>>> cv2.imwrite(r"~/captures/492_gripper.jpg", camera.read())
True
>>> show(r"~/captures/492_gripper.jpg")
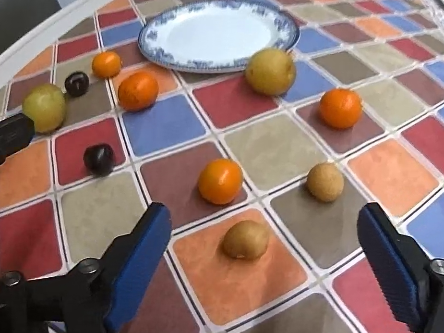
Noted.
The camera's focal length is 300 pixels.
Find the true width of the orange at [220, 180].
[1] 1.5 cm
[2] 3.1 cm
[2]
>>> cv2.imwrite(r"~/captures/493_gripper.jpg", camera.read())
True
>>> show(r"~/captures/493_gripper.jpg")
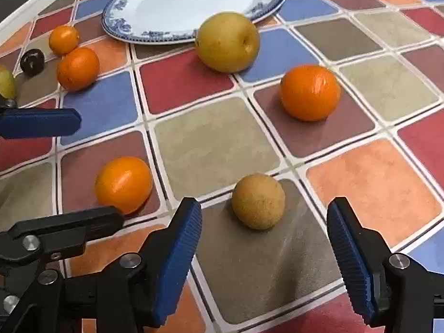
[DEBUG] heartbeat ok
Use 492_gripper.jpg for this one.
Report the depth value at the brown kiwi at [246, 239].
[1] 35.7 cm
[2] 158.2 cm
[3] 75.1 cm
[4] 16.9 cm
[4]
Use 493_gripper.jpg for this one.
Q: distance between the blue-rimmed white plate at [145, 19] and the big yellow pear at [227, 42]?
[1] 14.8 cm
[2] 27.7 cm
[1]
